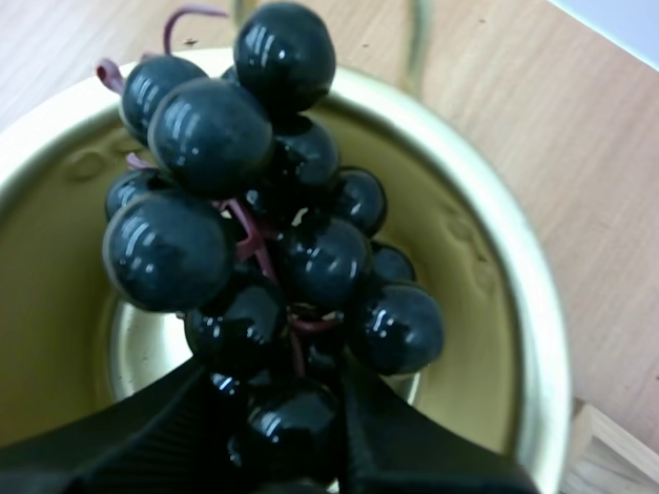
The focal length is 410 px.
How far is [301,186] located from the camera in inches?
3.67

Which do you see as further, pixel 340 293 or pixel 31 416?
pixel 31 416

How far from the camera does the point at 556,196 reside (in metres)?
0.176

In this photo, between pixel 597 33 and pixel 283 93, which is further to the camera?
pixel 597 33

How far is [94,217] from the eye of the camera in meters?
0.144

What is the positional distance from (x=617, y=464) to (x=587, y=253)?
82 mm

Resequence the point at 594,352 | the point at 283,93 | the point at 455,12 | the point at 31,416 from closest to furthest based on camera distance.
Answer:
the point at 283,93, the point at 31,416, the point at 594,352, the point at 455,12

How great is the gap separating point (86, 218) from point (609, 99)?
223 millimetres

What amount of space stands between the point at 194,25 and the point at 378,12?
8.4cm

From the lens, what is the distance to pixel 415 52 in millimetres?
184

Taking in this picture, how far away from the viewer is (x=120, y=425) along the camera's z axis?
0.226 ft

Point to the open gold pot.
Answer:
[515,308]

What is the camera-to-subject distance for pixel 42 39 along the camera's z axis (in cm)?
18.2

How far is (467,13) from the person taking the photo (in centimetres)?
18.7

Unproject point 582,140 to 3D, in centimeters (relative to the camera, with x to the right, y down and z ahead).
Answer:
(11.2, -4.7, 17.9)

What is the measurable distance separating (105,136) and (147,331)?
0.076 m

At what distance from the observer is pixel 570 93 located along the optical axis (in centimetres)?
18.2

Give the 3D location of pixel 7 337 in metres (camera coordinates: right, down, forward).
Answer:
(-0.104, 0.030, 0.130)
